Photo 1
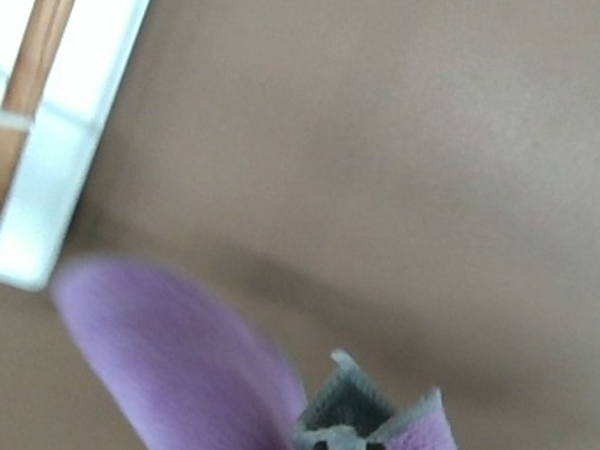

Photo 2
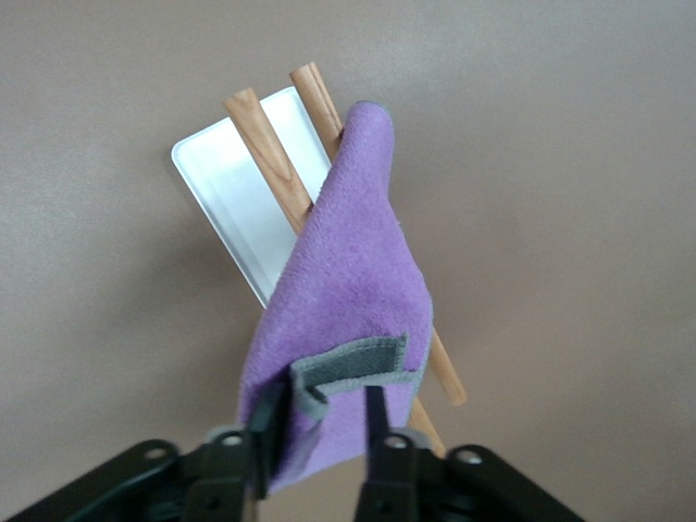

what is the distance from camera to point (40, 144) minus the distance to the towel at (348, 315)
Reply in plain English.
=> The camera's distance to point (40, 144) is greater than its distance to the towel at (348, 315) by 9.2 centimetres.
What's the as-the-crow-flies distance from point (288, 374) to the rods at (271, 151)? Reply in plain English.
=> The distance from point (288, 374) to the rods at (271, 151) is 9.7 centimetres.
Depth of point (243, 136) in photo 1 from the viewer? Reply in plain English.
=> The depth of point (243, 136) in photo 1 is 42.5 centimetres.
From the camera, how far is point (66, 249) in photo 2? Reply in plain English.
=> Relative to the camera, point (66, 249) in photo 2 sits at a depth of 27.2 centimetres.
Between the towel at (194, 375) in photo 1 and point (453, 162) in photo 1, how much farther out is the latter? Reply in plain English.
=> The extra depth of point (453, 162) in photo 1 over the towel at (194, 375) in photo 1 is 27.0 centimetres.
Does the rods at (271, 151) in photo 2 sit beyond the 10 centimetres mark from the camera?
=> Yes
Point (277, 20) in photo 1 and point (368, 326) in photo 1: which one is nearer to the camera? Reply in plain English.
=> Comparing how far point (277, 20) in photo 1 and point (368, 326) in photo 1 are from the camera, the nearer is point (277, 20) in photo 1.
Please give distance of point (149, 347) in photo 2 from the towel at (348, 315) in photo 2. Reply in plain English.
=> The direct distance between point (149, 347) in photo 2 and the towel at (348, 315) in photo 2 works out to 20.3 centimetres.
